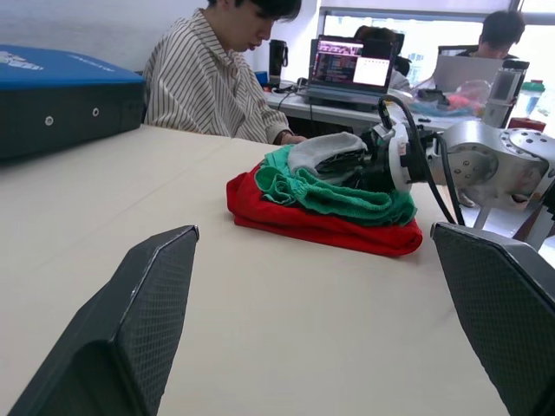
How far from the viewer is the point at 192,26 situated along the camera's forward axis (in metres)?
0.809

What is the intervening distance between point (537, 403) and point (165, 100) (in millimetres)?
816

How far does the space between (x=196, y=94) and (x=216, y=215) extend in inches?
19.38

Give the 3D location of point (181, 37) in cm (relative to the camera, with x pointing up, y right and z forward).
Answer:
(39.3, -22.2, 78.4)

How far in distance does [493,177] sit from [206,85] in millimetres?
656

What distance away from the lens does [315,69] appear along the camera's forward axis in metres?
1.415

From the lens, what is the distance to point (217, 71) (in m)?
0.826

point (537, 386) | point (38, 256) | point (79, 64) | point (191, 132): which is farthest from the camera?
point (191, 132)

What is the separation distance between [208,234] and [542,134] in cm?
35.2

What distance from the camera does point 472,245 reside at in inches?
3.27

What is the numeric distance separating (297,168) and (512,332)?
33.9 cm

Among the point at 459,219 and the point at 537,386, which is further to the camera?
the point at 459,219

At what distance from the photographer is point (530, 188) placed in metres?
0.317

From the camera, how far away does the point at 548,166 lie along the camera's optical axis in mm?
303

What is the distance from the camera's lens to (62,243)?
0.327m

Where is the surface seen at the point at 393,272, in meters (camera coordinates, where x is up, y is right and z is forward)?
(-0.064, 0.113, 0.331)

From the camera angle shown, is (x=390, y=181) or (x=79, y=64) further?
(x=79, y=64)

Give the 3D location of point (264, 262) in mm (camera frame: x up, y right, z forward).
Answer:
(-53, -12, 331)

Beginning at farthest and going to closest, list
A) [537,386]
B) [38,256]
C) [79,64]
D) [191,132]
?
[191,132] → [79,64] → [38,256] → [537,386]

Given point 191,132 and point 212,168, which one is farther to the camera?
point 191,132

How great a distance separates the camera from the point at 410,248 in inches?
13.97

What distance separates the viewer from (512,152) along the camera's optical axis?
31.2 cm

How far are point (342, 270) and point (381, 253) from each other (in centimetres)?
5.6
